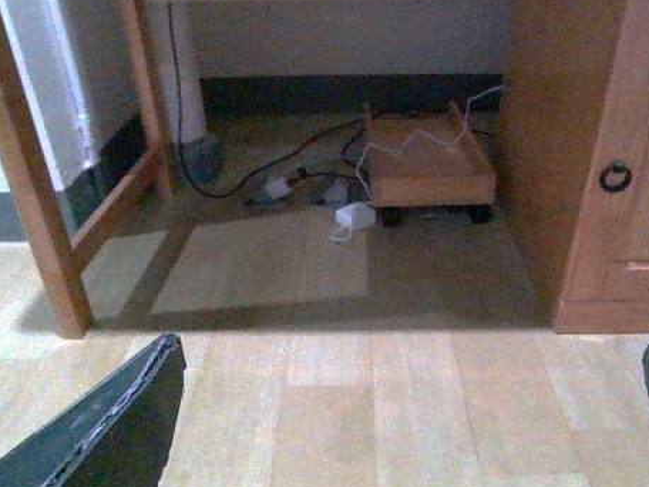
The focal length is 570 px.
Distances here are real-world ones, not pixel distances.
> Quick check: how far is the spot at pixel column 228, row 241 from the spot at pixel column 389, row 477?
61.3 centimeters.
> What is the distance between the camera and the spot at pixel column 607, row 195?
77.6 centimeters.
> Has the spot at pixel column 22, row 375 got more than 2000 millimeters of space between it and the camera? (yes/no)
No.
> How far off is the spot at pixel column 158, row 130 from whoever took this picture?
125.1 centimeters.
